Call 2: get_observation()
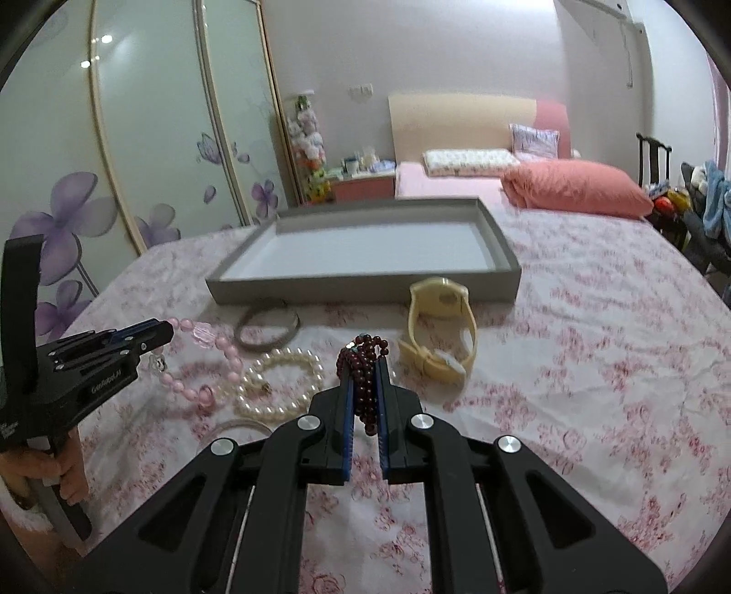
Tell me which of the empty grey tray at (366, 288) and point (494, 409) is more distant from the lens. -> The empty grey tray at (366, 288)
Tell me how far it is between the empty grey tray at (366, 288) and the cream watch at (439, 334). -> Roughly 76 mm
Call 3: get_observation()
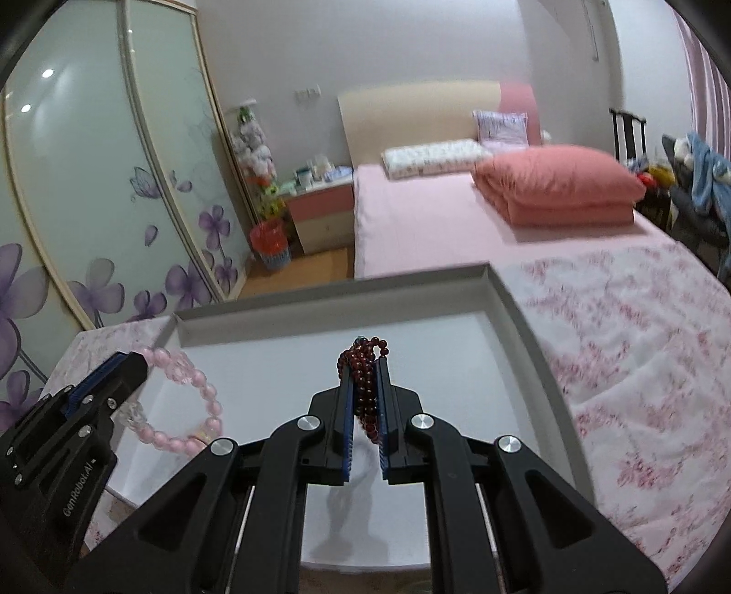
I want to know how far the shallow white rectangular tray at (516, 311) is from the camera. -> Roughly 178 mm
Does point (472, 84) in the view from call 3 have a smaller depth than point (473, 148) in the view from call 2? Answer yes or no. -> Yes
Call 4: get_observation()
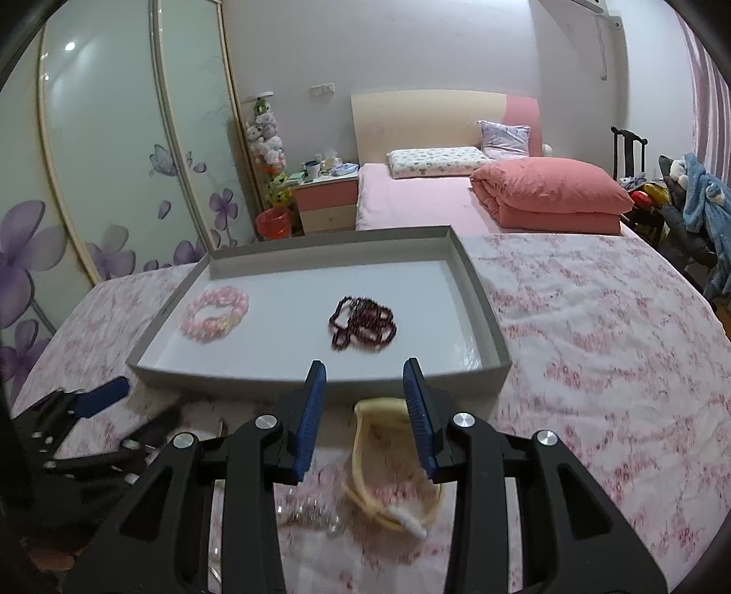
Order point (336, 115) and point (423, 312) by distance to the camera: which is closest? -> Point (423, 312)
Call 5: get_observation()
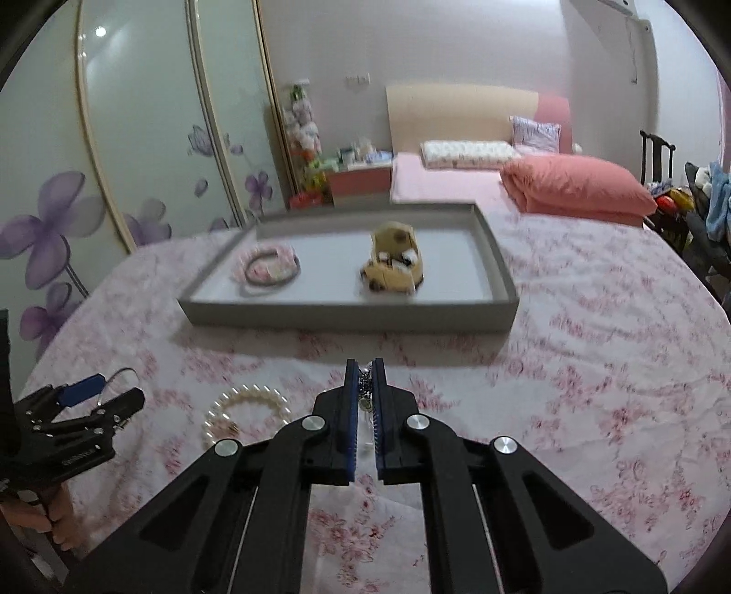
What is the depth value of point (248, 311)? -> Roughly 237 mm
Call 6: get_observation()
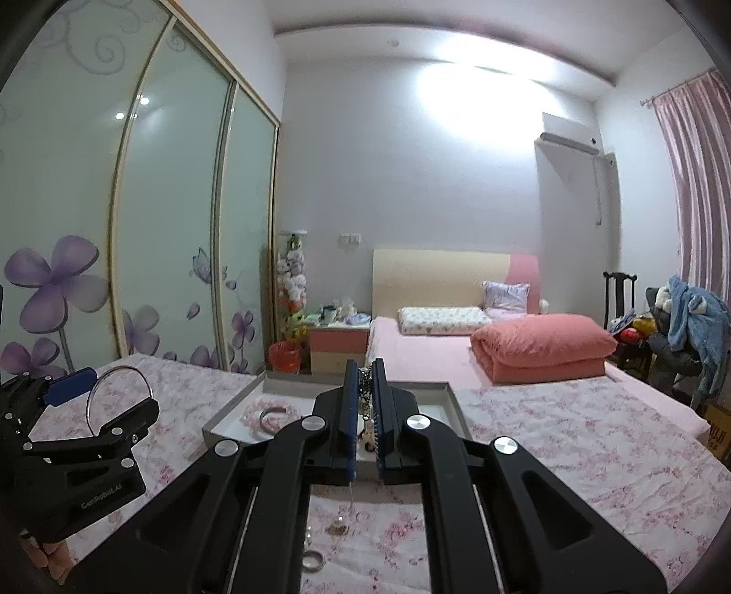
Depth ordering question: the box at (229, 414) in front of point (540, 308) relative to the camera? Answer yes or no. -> Yes
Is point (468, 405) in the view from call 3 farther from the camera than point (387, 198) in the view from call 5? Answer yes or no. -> No
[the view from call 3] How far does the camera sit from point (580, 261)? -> Roughly 247 mm
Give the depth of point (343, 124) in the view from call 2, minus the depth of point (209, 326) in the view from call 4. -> 1664 mm
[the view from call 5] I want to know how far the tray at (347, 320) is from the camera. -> Roughly 223 mm
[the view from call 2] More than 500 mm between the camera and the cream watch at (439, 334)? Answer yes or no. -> No
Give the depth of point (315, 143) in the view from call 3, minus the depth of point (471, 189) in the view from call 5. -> 512 mm
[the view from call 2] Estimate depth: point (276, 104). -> Roughly 1805 mm
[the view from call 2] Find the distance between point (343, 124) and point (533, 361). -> Roughly 2256 mm
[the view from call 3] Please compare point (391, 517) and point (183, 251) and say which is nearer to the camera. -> Point (391, 517)
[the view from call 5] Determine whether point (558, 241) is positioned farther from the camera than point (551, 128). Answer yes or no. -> No
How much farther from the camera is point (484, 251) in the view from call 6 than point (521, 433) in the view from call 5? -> 2095 mm
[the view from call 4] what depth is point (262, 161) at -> Roughly 1816 mm
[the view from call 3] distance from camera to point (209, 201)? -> Roughly 1522 mm
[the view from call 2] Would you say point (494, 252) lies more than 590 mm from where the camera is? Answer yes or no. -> No
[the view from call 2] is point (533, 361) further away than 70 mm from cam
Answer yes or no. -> Yes
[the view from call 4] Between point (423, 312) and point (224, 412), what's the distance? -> Roughly 191 mm
